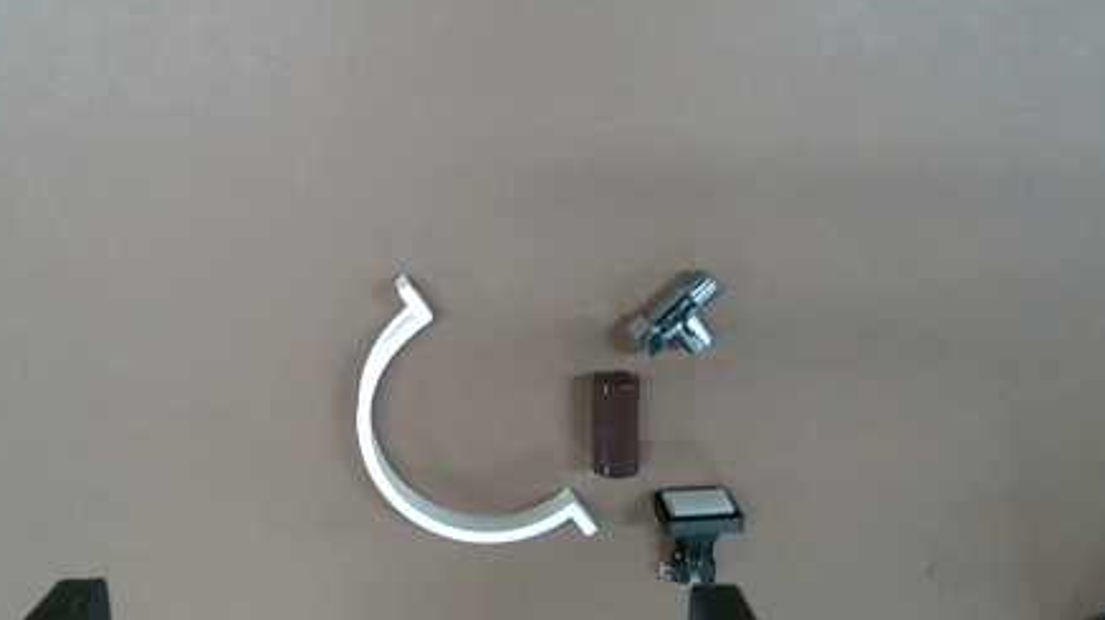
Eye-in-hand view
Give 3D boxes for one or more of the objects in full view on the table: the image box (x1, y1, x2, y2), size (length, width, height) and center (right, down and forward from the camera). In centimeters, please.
1. dark brown cylinder: [589, 369, 640, 478], [6.3, 2.7, 2.2], [3.8, 6.9, 62.0] cm
2. white curved plastic part: [357, 276, 597, 544], [19.7, 9.2, 1.9], [-6.7, 8.4, 60.7] cm

